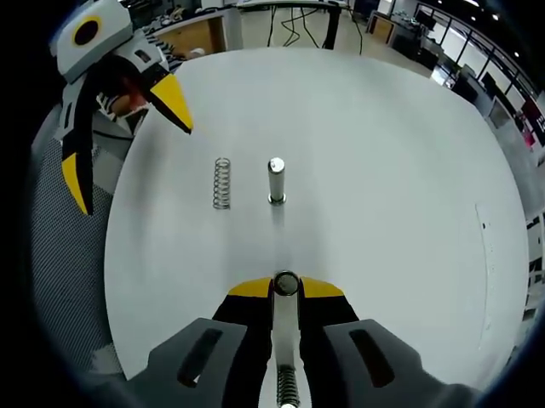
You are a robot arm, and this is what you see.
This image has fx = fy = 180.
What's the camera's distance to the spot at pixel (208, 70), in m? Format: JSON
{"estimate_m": 0.280}
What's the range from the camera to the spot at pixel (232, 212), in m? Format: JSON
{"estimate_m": 0.165}
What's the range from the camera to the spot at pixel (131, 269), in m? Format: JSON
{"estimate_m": 0.136}
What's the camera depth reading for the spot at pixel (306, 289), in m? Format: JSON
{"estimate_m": 0.091}
